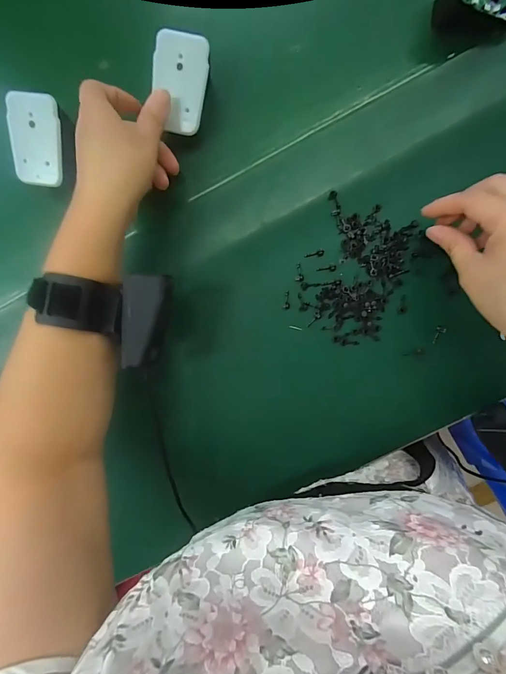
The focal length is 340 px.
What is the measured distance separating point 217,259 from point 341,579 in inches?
9.97

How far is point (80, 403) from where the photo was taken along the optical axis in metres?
0.233

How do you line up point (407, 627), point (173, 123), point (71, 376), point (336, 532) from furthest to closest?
1. point (173, 123)
2. point (71, 376)
3. point (336, 532)
4. point (407, 627)

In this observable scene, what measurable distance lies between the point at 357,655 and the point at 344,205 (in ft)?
0.997

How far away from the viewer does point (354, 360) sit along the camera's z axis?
0.323m

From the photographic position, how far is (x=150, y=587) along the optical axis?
17.5 centimetres

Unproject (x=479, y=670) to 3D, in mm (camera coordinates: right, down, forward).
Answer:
(97, 143, 146)

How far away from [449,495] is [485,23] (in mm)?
417

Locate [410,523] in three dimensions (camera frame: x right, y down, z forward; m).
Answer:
(0.090, 0.107, 0.194)

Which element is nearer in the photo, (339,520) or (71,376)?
(339,520)

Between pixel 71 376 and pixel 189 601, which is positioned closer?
pixel 189 601

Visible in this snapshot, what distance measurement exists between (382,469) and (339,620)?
7.14 inches

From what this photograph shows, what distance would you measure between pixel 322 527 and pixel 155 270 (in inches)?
9.53

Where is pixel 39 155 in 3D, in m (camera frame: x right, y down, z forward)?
(-0.182, -0.155, 0.289)

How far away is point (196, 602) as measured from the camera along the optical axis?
17.1 cm

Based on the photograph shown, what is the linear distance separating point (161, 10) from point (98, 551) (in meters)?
0.772

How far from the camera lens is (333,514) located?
209 mm

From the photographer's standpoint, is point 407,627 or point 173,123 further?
point 173,123

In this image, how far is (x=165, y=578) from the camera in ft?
0.587

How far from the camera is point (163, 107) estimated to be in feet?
0.878

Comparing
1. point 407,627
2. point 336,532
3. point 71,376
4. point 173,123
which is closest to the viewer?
point 407,627

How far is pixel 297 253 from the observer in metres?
0.314

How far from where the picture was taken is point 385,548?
18.2 cm
